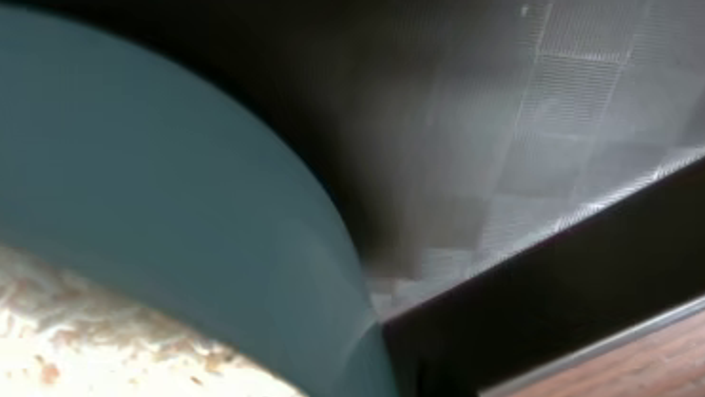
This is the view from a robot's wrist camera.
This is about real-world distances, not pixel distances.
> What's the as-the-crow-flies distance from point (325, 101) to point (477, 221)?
3.2 cm
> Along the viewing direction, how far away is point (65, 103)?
6.8 cm
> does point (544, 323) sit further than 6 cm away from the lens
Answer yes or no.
Yes
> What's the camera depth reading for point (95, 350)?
10.3 cm
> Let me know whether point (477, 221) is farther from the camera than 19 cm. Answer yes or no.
No
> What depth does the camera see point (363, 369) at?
8.1 cm
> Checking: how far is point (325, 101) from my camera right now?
8.6 cm
